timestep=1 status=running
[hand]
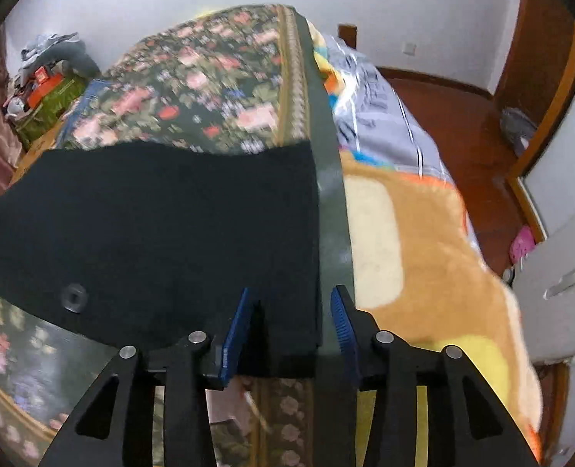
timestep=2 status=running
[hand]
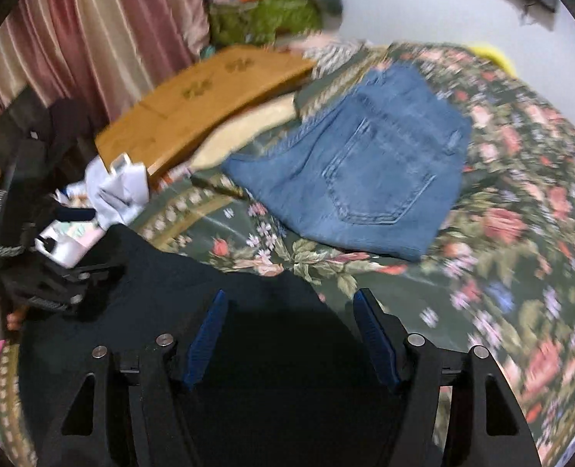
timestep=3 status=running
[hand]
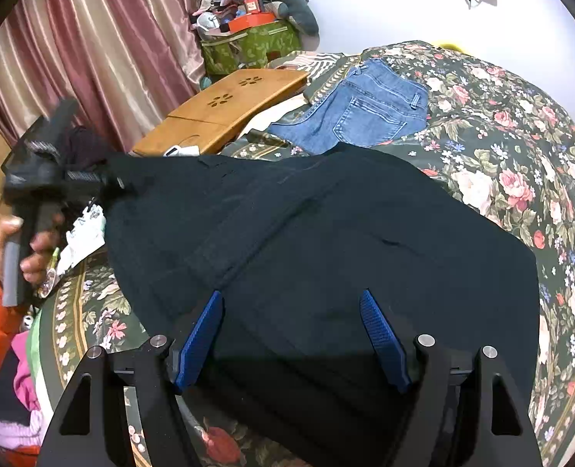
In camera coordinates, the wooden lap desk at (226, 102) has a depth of 58.8 centimetres.
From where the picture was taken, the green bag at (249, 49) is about 109.6 centimetres away.
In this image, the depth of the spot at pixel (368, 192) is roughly 16.8 centimetres.
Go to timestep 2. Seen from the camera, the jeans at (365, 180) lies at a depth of 26.7 centimetres.
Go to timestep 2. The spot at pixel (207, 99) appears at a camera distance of 41.5 centimetres.
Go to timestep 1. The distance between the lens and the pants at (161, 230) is 17.3 centimetres.
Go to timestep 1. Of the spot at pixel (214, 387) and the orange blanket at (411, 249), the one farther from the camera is the orange blanket at (411, 249).
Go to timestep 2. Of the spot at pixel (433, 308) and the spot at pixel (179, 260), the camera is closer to the spot at pixel (433, 308).
